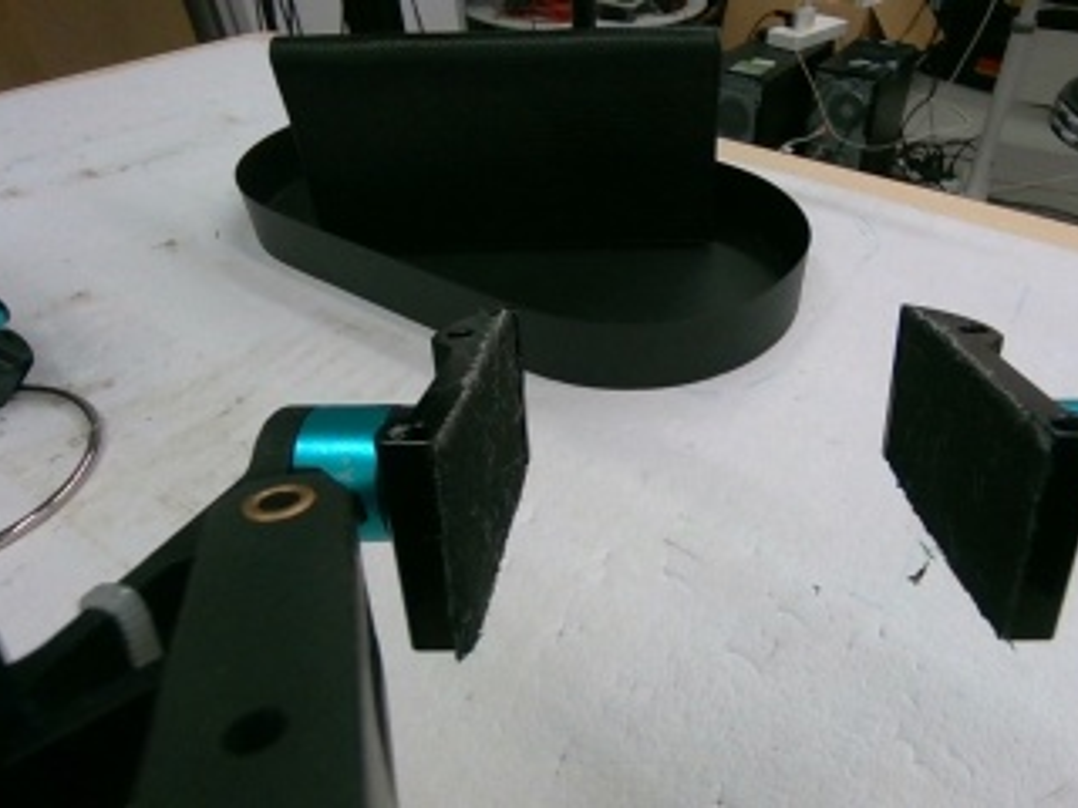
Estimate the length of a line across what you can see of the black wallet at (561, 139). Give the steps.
Physical span ≈ 18.5 cm
Edge pixels: (297, 146), (714, 135)
Apparent span = √((714 - 297)² + (146 - 135)²) = 417 px
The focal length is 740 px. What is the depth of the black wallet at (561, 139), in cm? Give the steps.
Distance from the camera = focal length · physical span / apparent span = 740 · 18.5 / 417 = 32.8 cm
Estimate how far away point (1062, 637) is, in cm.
19.8
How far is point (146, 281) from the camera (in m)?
0.333
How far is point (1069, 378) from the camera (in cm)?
28.4
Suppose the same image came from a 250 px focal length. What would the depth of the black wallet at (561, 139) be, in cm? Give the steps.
Distance from the camera = focal length · physical span / apparent span = 250 · 18.5 / 417 = 11.1 cm
